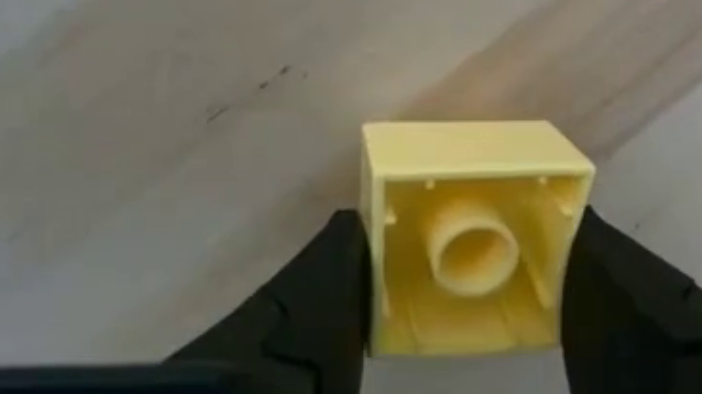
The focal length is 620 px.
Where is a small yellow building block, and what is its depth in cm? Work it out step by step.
Location: (473, 186)
Edges: (476, 124), (479, 353)
Size in pixels = √((479 − 476)² + (353 − 124)²) = 229 px
Real size ≈ 3.5 cm
Distance = focal length × real size / size in pixels = 620 × 3.5 / 229 = 9.5 cm
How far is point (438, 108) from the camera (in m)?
0.102
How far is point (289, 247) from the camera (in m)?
0.106
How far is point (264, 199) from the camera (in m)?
0.102
